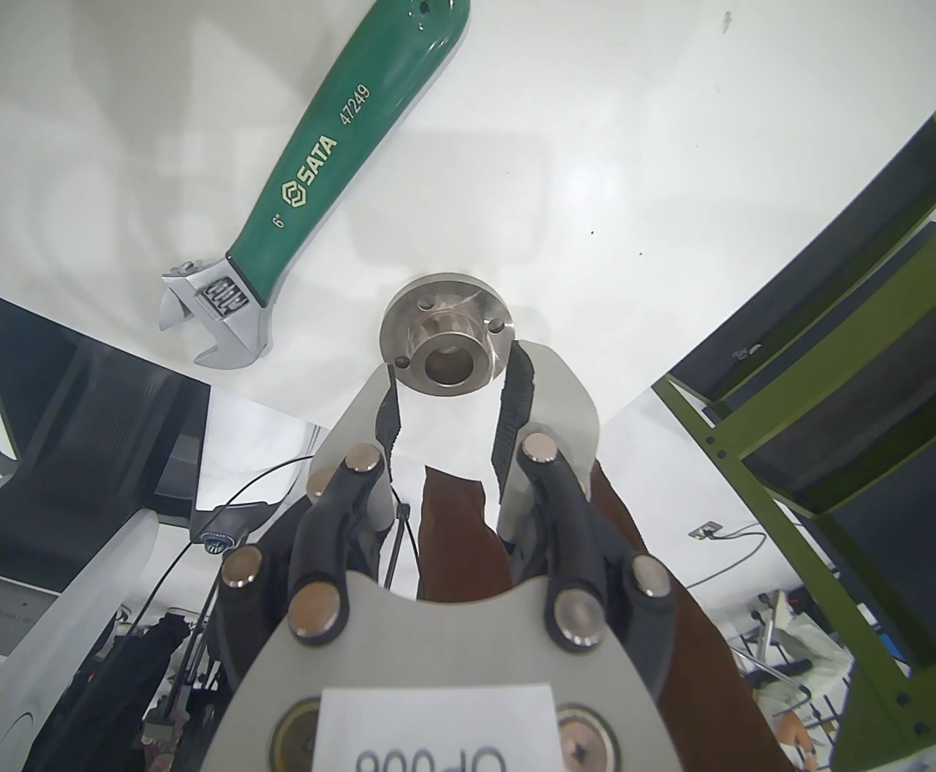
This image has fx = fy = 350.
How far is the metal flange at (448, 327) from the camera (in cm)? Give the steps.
Physical size ≈ 4.7 cm
Opposite edges: (428, 395), (464, 274)
Size in pixels = √((464 − 428)² + (395 − 274)²) = 126 px
Distance from the camera = focal length × physical size / size in pixels = 350 × 4.7 / 126 = 13.1 cm
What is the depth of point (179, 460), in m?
0.684
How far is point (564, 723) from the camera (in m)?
0.046
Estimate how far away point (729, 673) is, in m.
0.304
